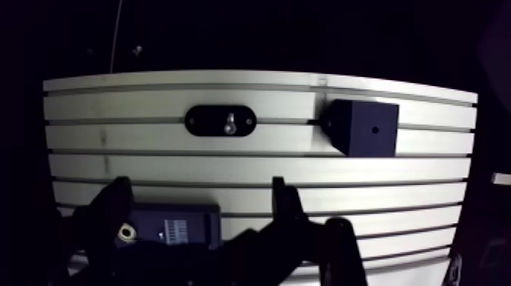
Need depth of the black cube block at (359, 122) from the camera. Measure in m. about 0.366 m
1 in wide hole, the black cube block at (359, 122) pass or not no
